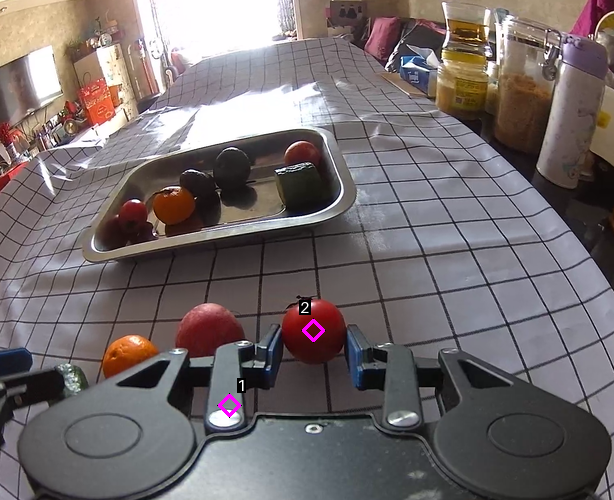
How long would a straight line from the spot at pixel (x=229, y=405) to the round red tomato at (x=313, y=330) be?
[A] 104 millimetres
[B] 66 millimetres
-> [B] 66 millimetres
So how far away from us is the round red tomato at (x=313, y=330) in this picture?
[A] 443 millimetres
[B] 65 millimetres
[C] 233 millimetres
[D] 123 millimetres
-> [D] 123 millimetres
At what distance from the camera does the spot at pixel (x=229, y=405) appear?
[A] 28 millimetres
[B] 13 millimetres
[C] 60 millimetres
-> [C] 60 millimetres
